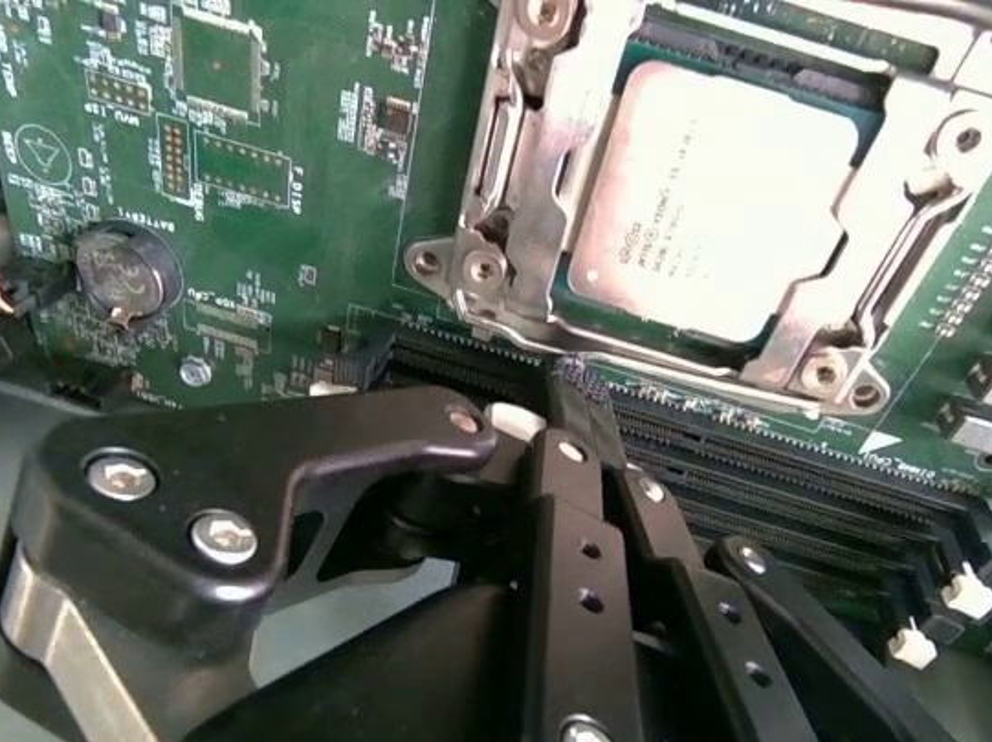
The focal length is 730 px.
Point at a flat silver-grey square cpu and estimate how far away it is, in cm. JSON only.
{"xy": [730, 204], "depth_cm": 12.4}
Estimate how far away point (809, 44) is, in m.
0.111
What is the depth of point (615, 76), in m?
0.116
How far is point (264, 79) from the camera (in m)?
0.134
